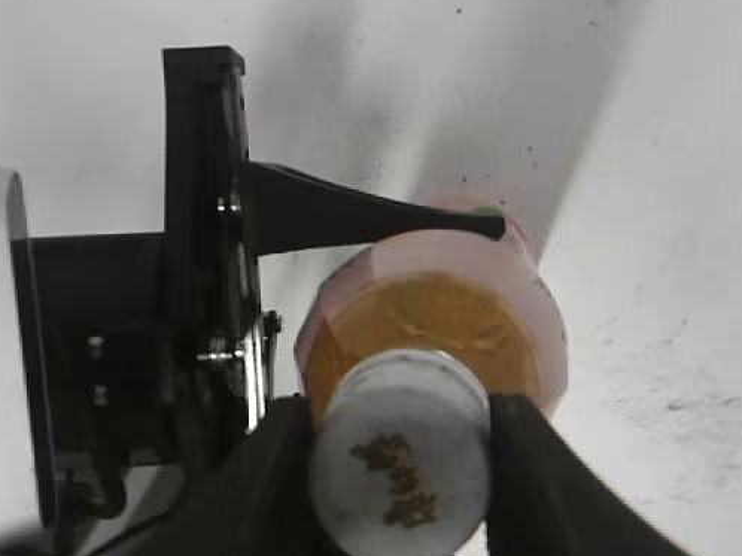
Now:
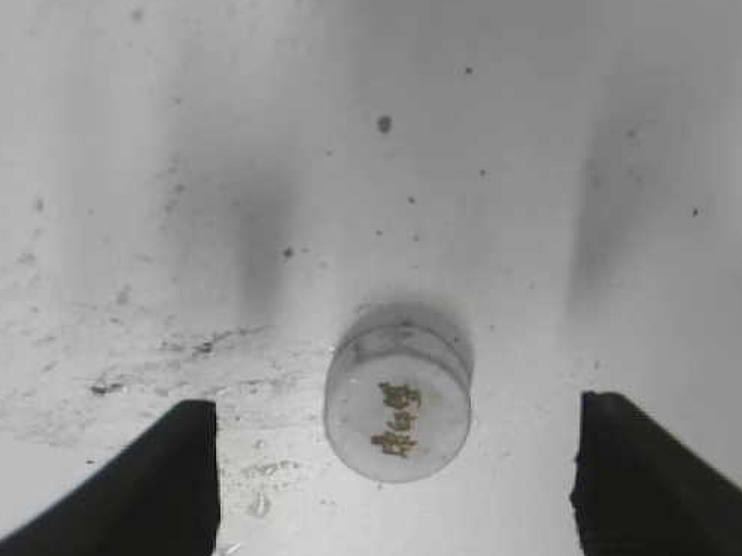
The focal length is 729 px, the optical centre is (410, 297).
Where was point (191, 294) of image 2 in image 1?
[735, 377]
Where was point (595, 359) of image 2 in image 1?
out of view
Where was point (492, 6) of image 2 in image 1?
out of view
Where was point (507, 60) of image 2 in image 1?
out of view
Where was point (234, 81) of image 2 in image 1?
out of view
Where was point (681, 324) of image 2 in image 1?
out of view
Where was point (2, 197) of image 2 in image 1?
[674, 317]
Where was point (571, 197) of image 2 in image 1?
out of view
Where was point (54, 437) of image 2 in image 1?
[641, 423]
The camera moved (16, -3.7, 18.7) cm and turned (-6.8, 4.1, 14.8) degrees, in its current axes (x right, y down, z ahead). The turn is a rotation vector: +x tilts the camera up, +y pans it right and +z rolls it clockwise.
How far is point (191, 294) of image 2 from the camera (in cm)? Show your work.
Same point in image 1: (735, 377)
Lens distortion: small
Without the rotation = (735, 377) rotated by (6.8, -4.1, -14.8) degrees = (673, 213)
Parallax in x = 673 - 191 = 482 px
Pixels from centre = 673 - 410 = 263 px
Depth = (focal length × move right - pixels from centre × move ahead) / parallax = (729 × 16 - 263 × 18.7) / 482 = (11664 - 4918.1) / 482 = 6745.9 / 482 = 14.0 cm
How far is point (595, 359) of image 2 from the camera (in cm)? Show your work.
Same point in image 1: out of view, so can't triangulate
Estimated depth ≈ 14.8 cm
